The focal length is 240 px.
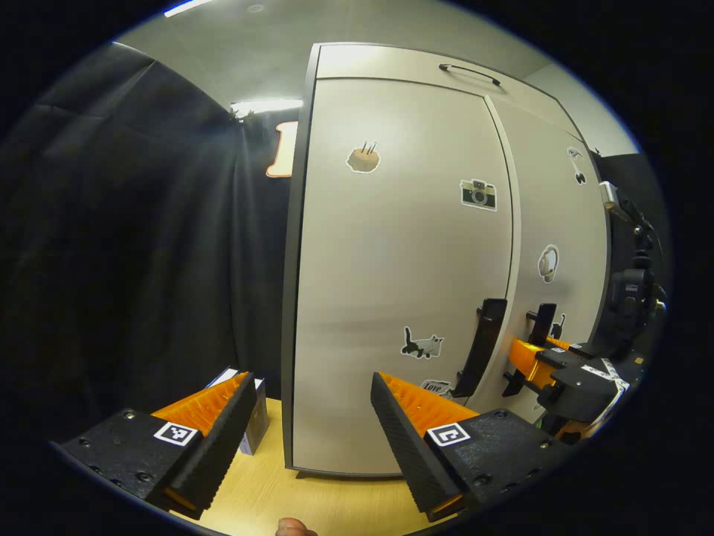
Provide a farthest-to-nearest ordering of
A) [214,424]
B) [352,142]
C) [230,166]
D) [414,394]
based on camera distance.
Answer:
1. [230,166]
2. [352,142]
3. [414,394]
4. [214,424]

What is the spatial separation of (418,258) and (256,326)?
2.455 ft

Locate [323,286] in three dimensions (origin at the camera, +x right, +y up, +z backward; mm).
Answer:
(-36, -22, -254)

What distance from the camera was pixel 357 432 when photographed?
28.0 centimetres

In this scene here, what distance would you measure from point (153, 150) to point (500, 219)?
793 millimetres

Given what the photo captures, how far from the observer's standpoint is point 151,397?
0.404m

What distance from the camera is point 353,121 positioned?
0.785ft

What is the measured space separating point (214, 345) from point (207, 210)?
548mm

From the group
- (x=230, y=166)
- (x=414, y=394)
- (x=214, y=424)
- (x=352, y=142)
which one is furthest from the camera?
(x=230, y=166)

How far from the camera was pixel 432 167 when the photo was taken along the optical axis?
24.5 centimetres

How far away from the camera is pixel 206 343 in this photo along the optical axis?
667 mm

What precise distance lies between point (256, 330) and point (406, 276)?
74.1 centimetres

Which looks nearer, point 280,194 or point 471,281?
point 471,281

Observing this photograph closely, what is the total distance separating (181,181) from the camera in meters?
0.531

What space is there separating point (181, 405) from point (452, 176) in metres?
0.328

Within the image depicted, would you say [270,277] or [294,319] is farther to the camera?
[270,277]

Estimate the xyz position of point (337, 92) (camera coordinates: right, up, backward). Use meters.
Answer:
(-0.011, 0.265, -0.235)

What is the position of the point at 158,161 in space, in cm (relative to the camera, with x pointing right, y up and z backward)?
(-53.1, 35.2, -42.4)

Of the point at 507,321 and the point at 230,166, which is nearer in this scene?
the point at 507,321

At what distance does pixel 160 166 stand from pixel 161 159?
0.025 meters

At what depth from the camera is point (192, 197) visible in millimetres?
589

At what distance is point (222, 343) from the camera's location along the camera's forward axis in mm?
729

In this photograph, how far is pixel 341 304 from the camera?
0.256 meters
